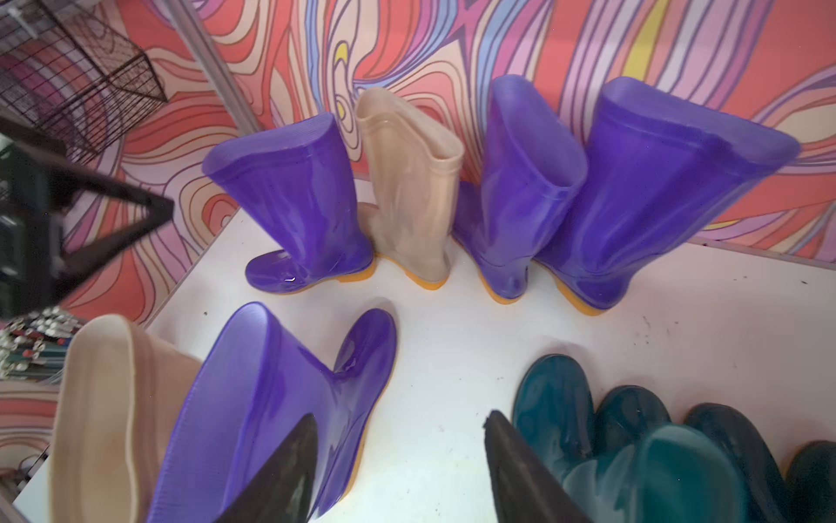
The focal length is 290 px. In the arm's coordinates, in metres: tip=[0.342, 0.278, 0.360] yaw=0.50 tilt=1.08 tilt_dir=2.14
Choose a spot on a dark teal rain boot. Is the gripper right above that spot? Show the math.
Dark teal rain boot: pixel (729, 429)
Spot straight below the gripper: (438, 469)
Offset right in the picture ~ 0.320 m
Offset up in the picture ~ 0.034 m
Picture right, in the arm's axes = (cos(yaw), sin(yaw)) = (cos(0.50), sin(0.50)) = (0.878, 0.479)
Picture up, in the arm's axes = (-sin(yaw), cos(yaw)) = (-0.479, 0.878)
Move = offset right * picture right + offset up * picture up = 0.320 * (0.878, 0.479) + 0.034 * (-0.479, 0.878) = (0.265, 0.183) m
New position = tip + move = (0.342, 0.278) + (0.265, 0.183) = (0.607, 0.461) m
Distance to move = sqrt(0.265**2 + 0.183**2) = 0.322 m
Lined up (within 0.02 m)? 0.322 >= 0.02, so no
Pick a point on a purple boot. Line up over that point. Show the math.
Purple boot: pixel (512, 211)
Spot straight below the gripper: (438, 469)
Offset right in the picture ~ 0.097 m
Offset up in the picture ~ 0.206 m
Picture right, in the arm's axes = (cos(yaw), sin(yaw)) = (cos(0.50), sin(0.50)) = (0.878, 0.479)
Picture up, in the arm's axes = (-sin(yaw), cos(yaw)) = (-0.479, 0.878)
Move = offset right * picture right + offset up * picture up = 0.097 * (0.878, 0.479) + 0.206 * (-0.479, 0.878) = (-0.014, 0.227) m
New position = tip + move = (0.342, 0.278) + (-0.014, 0.227) = (0.328, 0.505) m
Distance to move = sqrt((-0.014)**2 + 0.227**2) = 0.227 m
Lined up before the move (within 0.02 m)? 0.227 >= 0.02, so no
